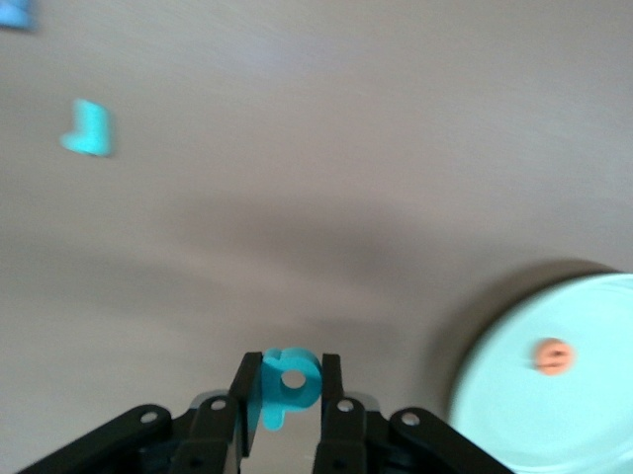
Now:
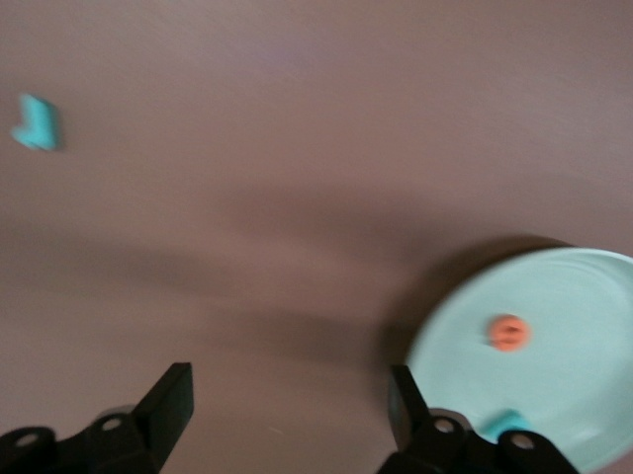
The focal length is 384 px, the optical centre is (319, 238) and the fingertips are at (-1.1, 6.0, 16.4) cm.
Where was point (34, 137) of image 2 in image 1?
[85, 143]
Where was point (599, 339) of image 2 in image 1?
out of view
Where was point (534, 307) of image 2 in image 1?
[580, 330]
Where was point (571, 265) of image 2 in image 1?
[619, 289]
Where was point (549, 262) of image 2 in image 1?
[600, 286]
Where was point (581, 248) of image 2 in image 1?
[629, 274]
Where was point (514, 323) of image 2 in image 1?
[560, 347]
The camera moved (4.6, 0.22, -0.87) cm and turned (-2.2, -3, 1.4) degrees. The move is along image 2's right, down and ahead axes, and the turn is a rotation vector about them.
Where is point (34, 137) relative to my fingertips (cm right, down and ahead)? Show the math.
Match in image 1: (85, 143)
Lens distortion: small
Without the rotation = (85, 143) rotated by (2.2, 3, -1.4) degrees = (107, 136)
Shift in x = 107 - 34 = 73 px
Pixels from centre = 107 - 319 = -212 px
Depth = (focal length * move right - pixels from centre * move ahead) / shift = (384 * 4.6 - (-212) * (-0.87)) / 73 = (1766.4 - 184.44) / 73 = 1581.96 / 73 = 21.7 cm
Right of the camera ~ -16.3 cm
Down from the camera ~ -5.8 cm
Offset = (right, down, depth) - fingertips = (-16.3, -5.8, 21.7) - (-1.1, 6.0, 16.4) = (-15.2, -11.8, 5.3) cm
Is that point where the fingertips would close? no
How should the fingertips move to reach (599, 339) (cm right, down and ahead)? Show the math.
Match in image 1: out of view, so can't triangulate
Depth by eye ~ 27.6 cm
Right of the camera ~ 20.5 cm
Down from the camera ~ 7.3 cm
Offset = (right, down, depth) - fingertips = (20.5, 7.3, 27.6) - (-1.1, 6.0, 16.4) = (21.6, 1.3, 11.2) cm
Is that point where the fingertips would close? no
